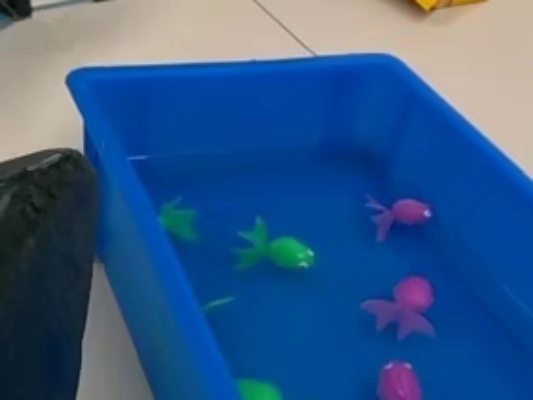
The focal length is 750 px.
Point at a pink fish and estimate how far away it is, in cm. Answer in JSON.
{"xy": [412, 302], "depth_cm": 33.9}
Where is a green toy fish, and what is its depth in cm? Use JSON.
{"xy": [184, 217], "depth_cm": 36.1}
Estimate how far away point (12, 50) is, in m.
0.506
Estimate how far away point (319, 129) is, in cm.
40.5
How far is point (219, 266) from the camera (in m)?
0.339
